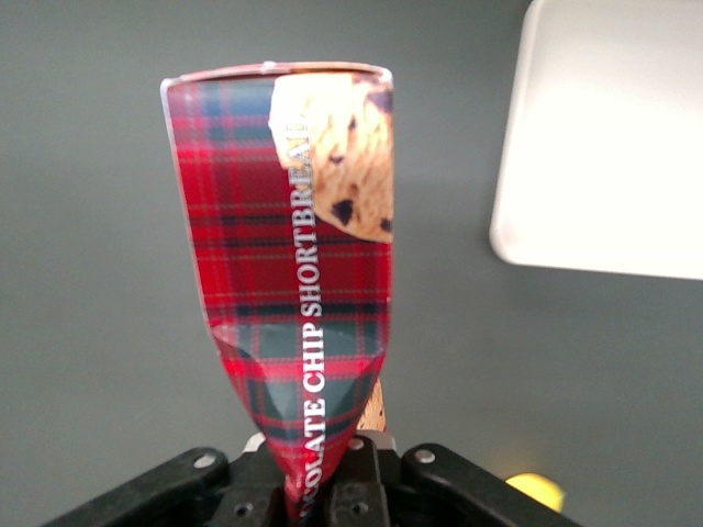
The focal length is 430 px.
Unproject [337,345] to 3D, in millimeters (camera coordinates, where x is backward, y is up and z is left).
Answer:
(-92, -16, 4)

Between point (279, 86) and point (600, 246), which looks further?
point (600, 246)

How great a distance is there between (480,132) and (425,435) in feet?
1.019

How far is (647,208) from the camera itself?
0.380 m

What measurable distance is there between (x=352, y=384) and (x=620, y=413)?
46.6 cm

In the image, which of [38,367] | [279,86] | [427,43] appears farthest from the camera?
[38,367]

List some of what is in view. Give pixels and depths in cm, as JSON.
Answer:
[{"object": "dark table", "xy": [89, 331], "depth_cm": 43.2}, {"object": "tray", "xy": [615, 144], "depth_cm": 36.4}, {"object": "red cookie box", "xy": [298, 253], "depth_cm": 8.7}]

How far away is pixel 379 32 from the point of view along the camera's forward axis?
1.148ft

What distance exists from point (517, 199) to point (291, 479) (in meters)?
0.347

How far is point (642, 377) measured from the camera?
0.431 metres

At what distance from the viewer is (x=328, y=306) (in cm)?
9.1

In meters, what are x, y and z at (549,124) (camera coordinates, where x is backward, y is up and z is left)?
(-0.365, 0.125, -0.168)

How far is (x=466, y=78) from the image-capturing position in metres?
0.357

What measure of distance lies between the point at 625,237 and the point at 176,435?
49.8cm

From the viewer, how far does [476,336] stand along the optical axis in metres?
0.423

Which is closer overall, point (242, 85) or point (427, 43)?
point (242, 85)

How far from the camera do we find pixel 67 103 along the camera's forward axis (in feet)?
1.207

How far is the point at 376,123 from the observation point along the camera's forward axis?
0.082 meters
